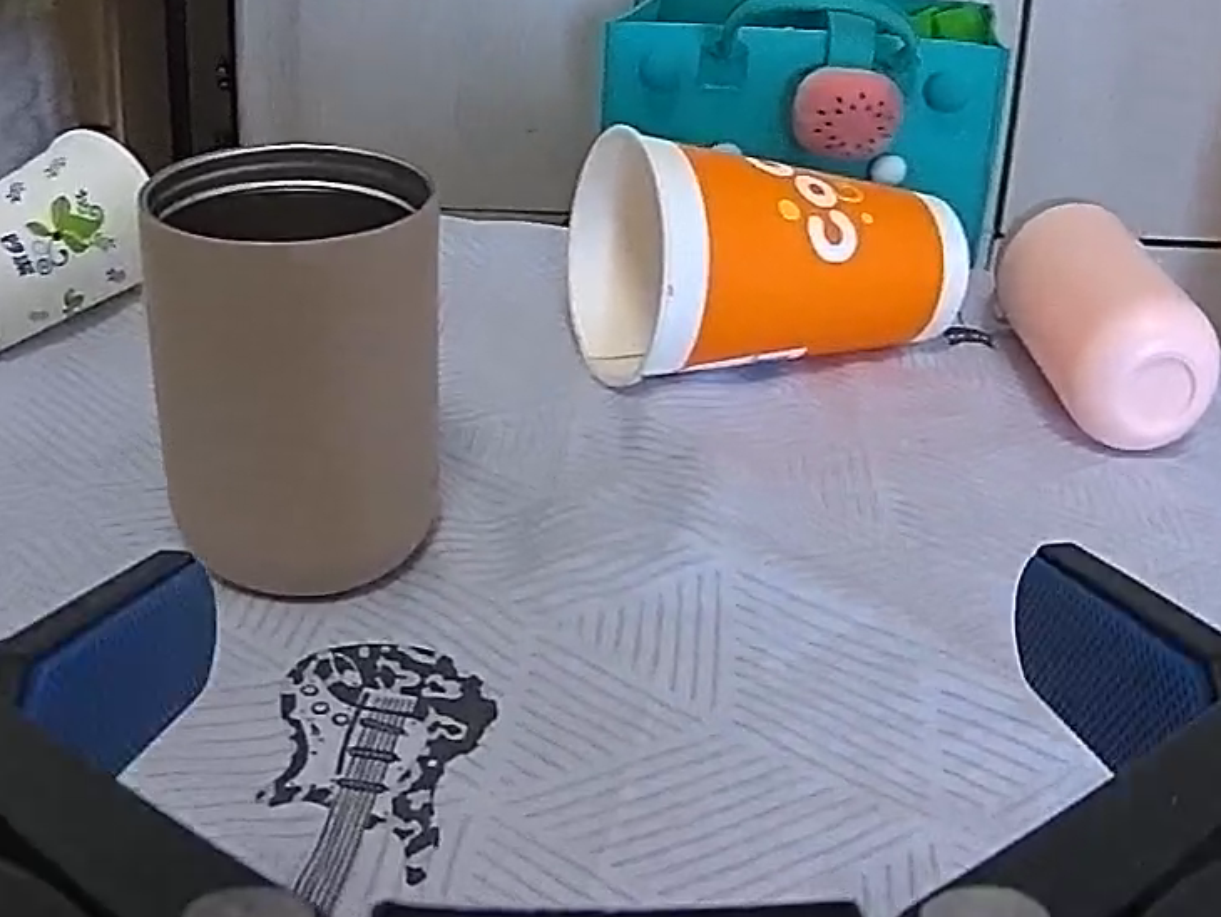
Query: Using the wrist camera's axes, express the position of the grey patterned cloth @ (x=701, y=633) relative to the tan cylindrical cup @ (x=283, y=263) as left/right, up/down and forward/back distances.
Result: 95 mm right; 93 mm down; 40 mm forward.
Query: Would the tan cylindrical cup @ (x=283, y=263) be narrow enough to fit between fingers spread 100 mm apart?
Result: Yes.
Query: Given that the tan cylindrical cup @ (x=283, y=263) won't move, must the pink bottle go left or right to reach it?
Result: Left.
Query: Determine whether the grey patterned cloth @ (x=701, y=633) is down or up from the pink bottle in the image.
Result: Down.
